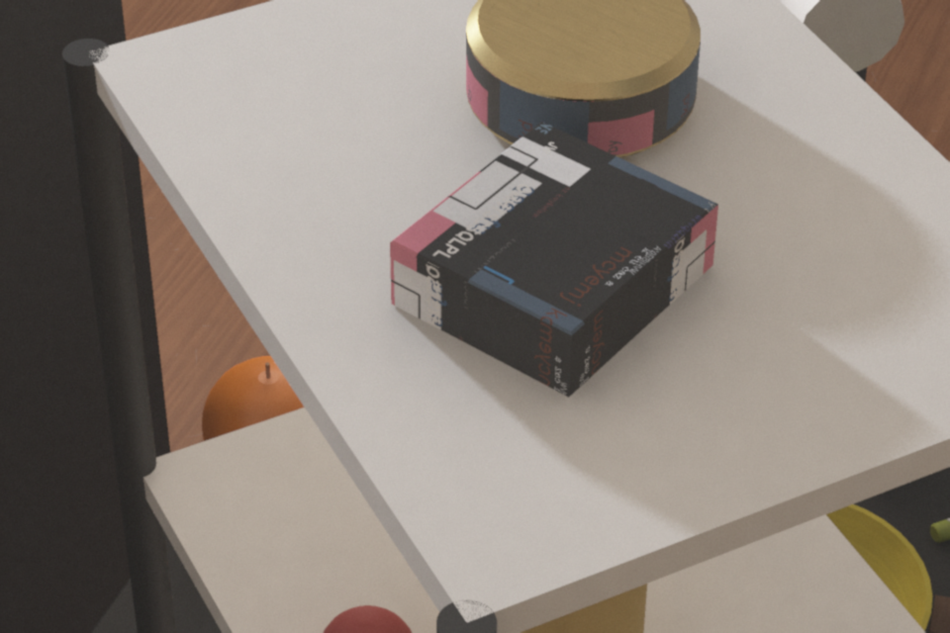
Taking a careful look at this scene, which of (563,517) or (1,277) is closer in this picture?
(563,517)

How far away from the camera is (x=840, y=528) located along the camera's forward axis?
4.416ft

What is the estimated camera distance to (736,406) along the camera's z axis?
2.607ft

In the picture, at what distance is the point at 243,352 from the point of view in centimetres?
244.3

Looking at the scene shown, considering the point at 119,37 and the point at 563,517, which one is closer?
the point at 563,517

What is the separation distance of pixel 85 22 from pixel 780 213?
37.37 inches

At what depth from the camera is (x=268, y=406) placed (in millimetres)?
1353

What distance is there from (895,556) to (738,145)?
0.488 meters

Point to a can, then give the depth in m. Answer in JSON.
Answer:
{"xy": [584, 69], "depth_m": 0.872}

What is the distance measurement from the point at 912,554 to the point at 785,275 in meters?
0.508

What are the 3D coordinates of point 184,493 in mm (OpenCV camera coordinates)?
(-126, 77, 1072)

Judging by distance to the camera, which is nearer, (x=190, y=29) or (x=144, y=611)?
(x=190, y=29)

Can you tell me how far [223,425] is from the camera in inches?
53.50

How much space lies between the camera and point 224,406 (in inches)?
53.59

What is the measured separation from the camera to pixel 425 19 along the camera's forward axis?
0.955m

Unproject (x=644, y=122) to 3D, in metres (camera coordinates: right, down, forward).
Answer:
(0.060, -0.069, 0.879)

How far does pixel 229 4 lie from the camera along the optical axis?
2893 mm

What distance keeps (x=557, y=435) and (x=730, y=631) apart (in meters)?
0.260
